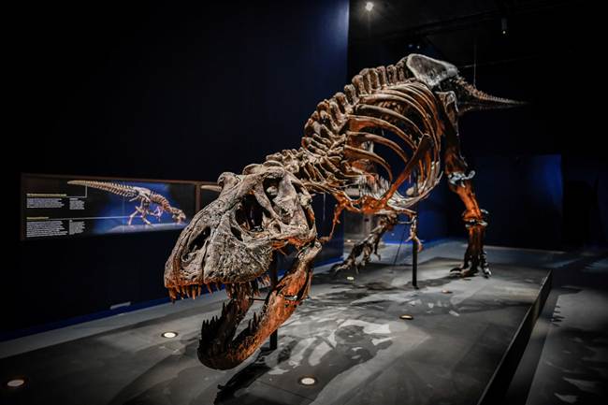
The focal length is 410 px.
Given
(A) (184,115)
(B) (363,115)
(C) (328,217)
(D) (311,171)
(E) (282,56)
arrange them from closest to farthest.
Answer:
1. (D) (311,171)
2. (B) (363,115)
3. (A) (184,115)
4. (E) (282,56)
5. (C) (328,217)

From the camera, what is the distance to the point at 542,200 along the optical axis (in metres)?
12.4

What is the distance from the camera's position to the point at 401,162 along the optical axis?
12500 millimetres

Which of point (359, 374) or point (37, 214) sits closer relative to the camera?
point (359, 374)

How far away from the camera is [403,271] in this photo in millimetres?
7723

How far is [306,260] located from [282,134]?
15.6 ft

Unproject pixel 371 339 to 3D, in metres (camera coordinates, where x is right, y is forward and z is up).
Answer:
(0.67, 4.05, -1.36)

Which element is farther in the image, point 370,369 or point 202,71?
point 202,71

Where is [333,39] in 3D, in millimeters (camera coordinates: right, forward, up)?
(621, 8648, 3431)

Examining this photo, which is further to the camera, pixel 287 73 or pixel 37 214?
pixel 287 73

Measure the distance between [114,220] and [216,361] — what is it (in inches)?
119

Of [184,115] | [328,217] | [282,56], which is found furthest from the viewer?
[328,217]

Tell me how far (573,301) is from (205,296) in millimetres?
5675

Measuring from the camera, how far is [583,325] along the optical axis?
17.3 feet

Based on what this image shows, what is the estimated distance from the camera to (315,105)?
27.0 ft

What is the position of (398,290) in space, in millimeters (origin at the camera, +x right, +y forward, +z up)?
(1419, 6195, -1328)

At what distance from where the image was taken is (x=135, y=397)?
2838 millimetres

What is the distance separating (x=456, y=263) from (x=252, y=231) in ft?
22.8

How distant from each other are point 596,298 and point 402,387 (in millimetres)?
5288

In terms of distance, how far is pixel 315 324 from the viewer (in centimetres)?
448

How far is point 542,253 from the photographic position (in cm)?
1184

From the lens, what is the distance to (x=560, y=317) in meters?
5.63

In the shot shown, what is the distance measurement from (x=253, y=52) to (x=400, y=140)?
710 centimetres
